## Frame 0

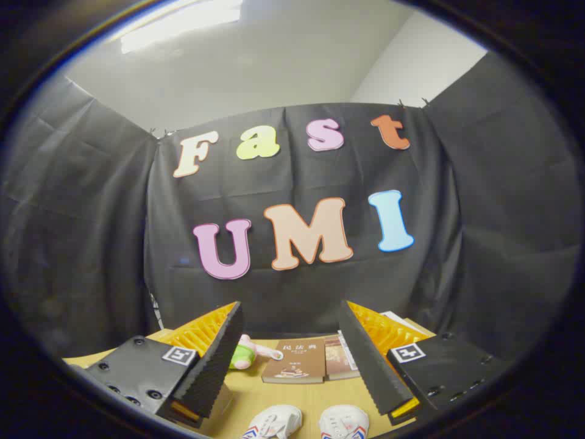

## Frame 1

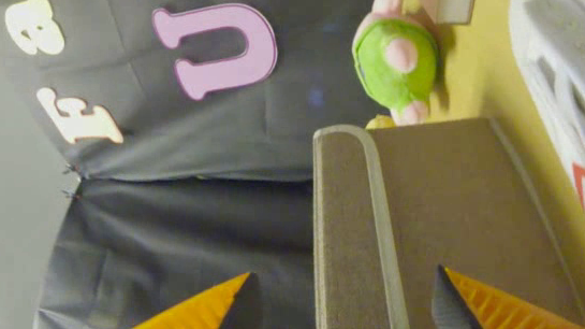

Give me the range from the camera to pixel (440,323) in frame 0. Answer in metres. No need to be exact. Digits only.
0.62
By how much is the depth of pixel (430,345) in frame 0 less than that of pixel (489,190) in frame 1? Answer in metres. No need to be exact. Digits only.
0.16
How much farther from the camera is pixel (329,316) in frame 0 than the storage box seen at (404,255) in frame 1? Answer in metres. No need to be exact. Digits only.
0.58
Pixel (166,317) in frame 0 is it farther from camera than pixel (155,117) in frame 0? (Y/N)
N.
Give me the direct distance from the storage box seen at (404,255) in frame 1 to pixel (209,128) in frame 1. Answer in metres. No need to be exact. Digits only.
0.98
